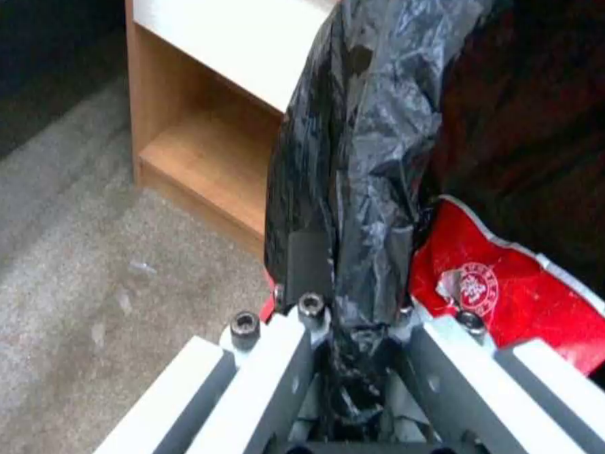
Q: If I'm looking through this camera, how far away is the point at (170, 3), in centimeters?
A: The depth is 47.5 cm.
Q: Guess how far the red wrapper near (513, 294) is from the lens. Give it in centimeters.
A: It's 24.1 cm away.
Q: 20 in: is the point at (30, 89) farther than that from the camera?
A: yes
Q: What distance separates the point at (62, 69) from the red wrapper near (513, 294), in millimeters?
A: approx 1004 mm
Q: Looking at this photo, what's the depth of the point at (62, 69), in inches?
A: Maybe 32.0 in.
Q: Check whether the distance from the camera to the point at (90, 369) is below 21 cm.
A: no
